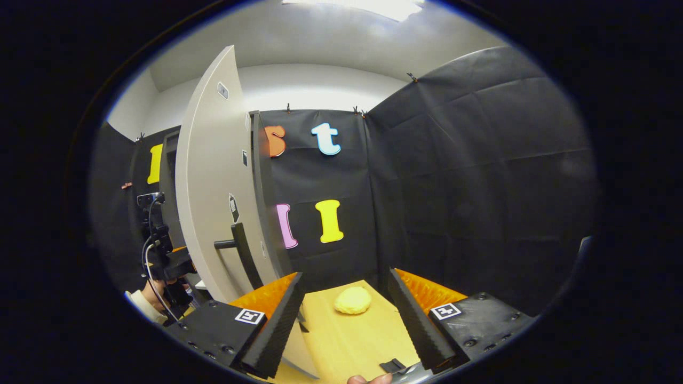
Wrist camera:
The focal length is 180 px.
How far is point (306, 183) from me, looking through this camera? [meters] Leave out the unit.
1.053

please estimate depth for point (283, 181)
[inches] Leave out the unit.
39.4

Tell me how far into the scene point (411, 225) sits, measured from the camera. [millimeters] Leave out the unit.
869

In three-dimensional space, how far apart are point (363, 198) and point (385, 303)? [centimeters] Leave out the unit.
78.6

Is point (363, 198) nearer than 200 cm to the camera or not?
yes

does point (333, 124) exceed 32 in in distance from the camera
yes

